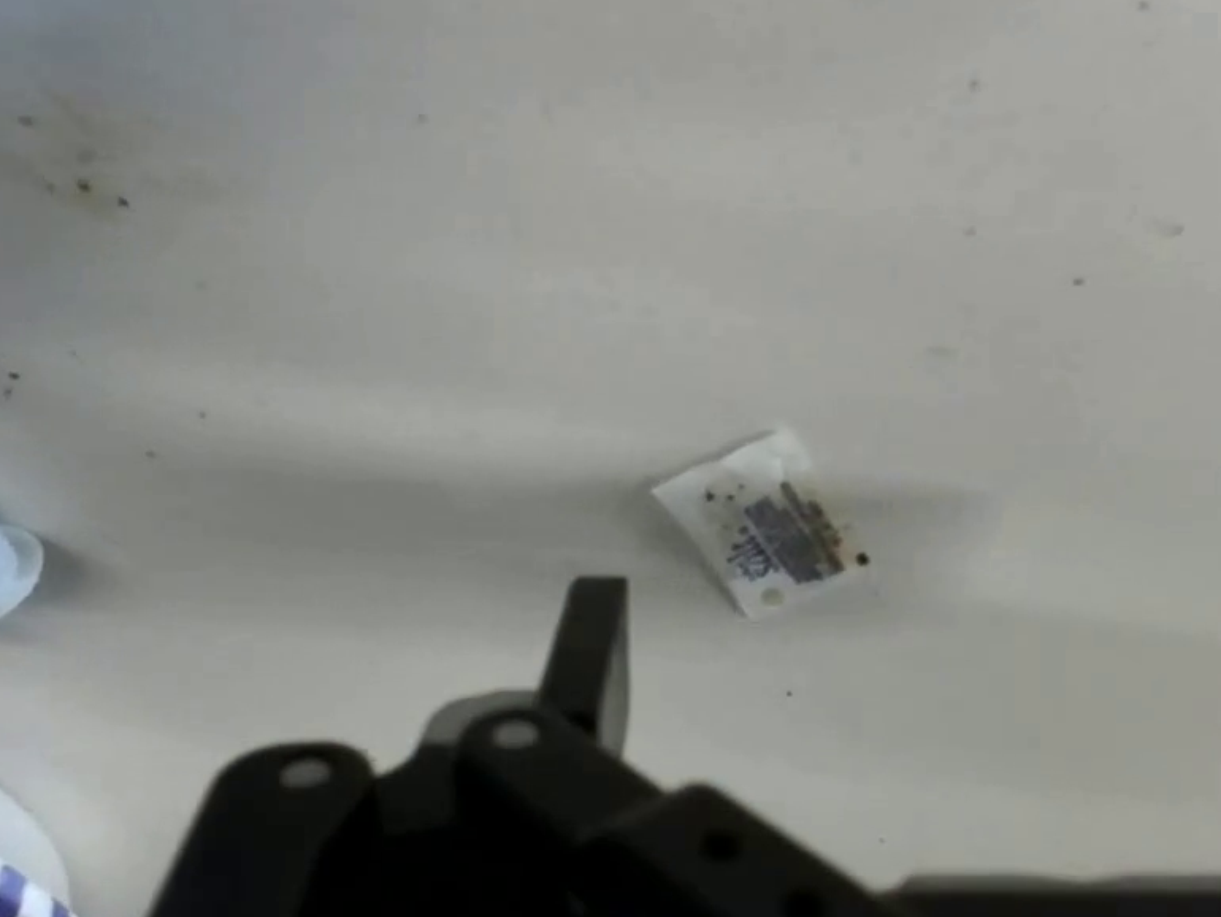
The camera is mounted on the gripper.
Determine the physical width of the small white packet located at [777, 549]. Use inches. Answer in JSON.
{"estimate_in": 0.9}
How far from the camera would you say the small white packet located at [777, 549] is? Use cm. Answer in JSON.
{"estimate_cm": 21.1}
